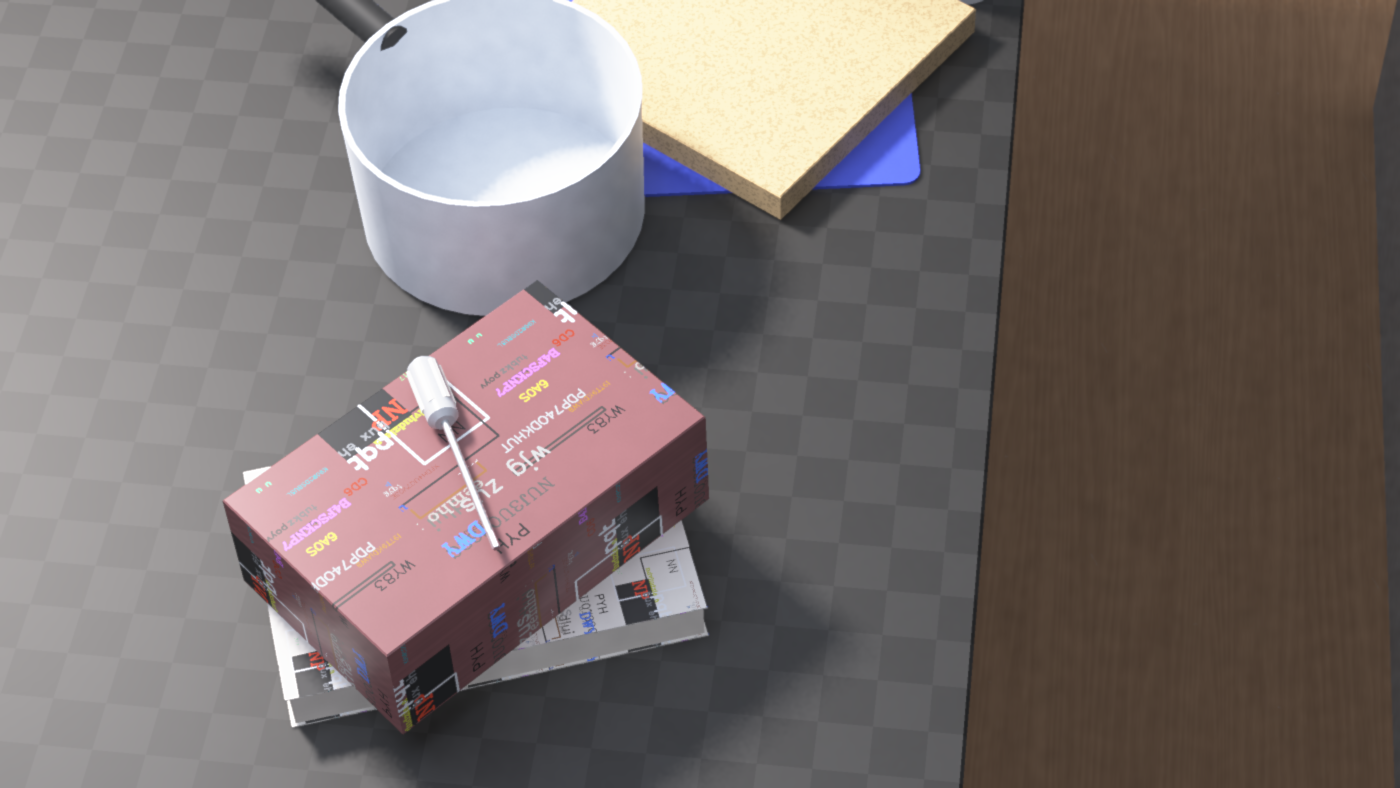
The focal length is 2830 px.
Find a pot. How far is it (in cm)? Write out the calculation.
Pixel: (493, 139)
Endpoints: (349, 159), (642, 151)
Size in the image = sqrt((642 - 349)^2 + (159 - 151)^2) = 293 px
Physical size: about 16.3 cm
Distance from the camera = focal length * physical size / size in the image = 2830 * 16.3 / 293 = 157.4 cm
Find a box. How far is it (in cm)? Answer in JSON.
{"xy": [777, 80], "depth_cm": 169.1}
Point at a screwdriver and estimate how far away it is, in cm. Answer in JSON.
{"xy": [443, 417], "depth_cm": 142.4}
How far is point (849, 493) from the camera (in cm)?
152.4
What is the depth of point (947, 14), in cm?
172.2
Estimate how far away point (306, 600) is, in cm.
140.0
